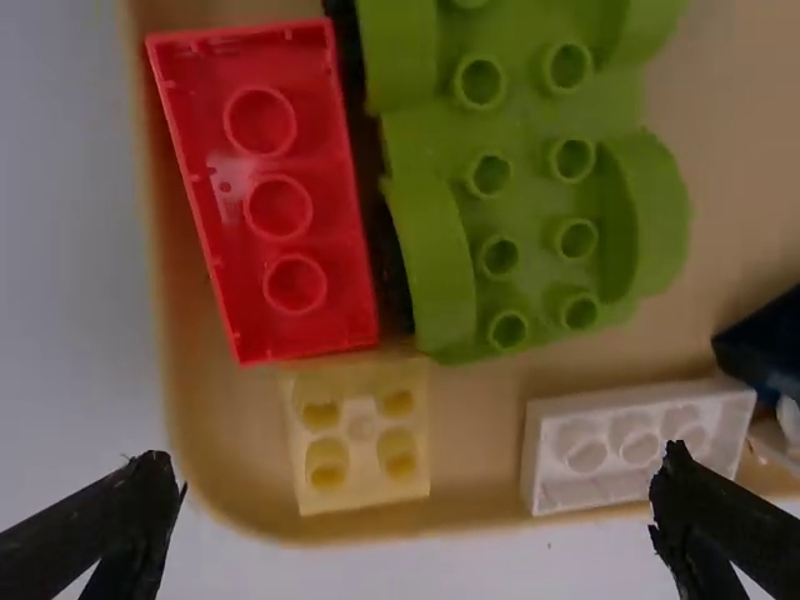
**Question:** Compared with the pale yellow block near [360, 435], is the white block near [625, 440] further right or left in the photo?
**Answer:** Right

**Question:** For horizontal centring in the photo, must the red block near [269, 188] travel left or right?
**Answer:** Right

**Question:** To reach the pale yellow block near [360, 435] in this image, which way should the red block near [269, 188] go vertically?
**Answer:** Down

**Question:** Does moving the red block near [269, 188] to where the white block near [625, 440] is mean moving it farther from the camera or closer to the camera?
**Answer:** Farther

